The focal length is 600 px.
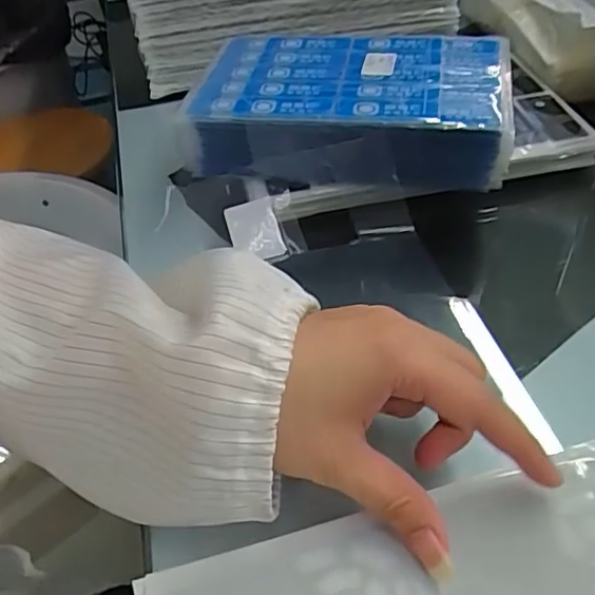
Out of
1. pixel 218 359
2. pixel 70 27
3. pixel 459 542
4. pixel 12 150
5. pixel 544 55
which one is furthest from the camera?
pixel 70 27

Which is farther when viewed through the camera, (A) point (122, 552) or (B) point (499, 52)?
(A) point (122, 552)

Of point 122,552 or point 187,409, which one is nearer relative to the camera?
point 187,409

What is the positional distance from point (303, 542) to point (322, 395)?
2.63 inches

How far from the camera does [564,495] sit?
0.241 meters

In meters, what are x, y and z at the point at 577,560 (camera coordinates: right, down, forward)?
(0.107, 0.100, 0.227)

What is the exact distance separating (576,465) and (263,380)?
143 mm

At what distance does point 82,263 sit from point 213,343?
0.344 feet

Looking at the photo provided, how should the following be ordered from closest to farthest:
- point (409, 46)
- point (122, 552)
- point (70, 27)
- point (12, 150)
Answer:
point (409, 46), point (122, 552), point (12, 150), point (70, 27)

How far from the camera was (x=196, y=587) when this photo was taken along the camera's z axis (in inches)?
9.11

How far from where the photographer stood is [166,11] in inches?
18.70

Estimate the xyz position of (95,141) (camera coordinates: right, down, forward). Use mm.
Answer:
(-380, -292, 1120)

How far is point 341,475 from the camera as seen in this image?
0.227 m

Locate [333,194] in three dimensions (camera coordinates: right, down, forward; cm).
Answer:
(2.3, -6.6, 38.3)

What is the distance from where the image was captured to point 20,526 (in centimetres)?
50.9

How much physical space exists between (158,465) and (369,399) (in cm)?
8.4

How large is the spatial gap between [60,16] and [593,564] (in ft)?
4.518

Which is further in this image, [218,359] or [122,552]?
[122,552]

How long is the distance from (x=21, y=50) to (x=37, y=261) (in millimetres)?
982

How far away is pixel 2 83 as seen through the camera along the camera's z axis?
1.086 m

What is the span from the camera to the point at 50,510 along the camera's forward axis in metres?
0.517

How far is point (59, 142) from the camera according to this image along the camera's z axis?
112.7 cm

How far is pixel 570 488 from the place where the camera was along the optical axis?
9.52 inches
